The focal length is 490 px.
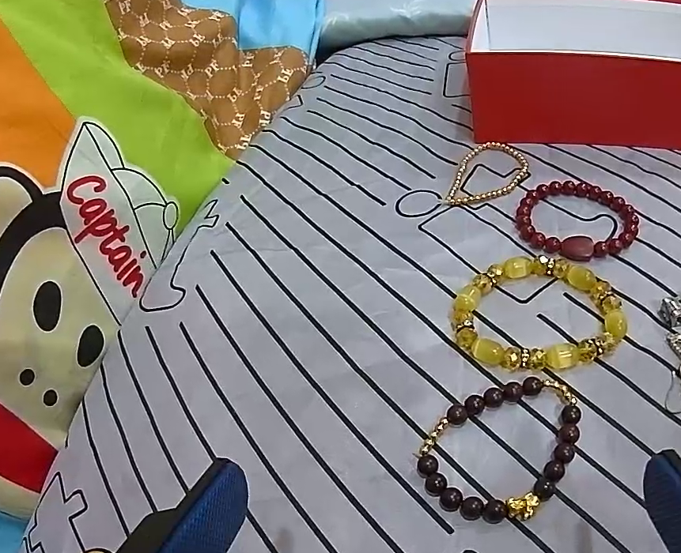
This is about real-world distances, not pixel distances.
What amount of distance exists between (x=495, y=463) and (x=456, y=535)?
3.1 cm

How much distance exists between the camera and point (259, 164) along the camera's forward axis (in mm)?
350

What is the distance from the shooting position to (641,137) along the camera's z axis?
257 mm

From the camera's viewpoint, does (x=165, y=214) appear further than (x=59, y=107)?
Yes

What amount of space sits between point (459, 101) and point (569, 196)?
141 mm

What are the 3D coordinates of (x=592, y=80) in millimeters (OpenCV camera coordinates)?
(143, -120, 244)

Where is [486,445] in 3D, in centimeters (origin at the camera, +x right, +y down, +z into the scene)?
(5.3, 6.3, 16.9)

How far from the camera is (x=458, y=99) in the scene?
0.354m

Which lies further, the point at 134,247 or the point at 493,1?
the point at 493,1

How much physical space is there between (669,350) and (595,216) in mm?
90

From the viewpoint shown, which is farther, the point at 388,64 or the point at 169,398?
the point at 388,64

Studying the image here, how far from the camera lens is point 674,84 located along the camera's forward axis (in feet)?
0.732

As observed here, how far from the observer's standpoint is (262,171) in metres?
0.342

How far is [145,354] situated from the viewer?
251 millimetres

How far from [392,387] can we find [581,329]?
0.086 m

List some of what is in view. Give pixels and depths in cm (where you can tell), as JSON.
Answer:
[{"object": "gold chain", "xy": [489, 171]}, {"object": "empty red box", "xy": [631, 107], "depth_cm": 24.5}]

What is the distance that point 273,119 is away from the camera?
409mm

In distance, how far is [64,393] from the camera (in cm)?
23.9
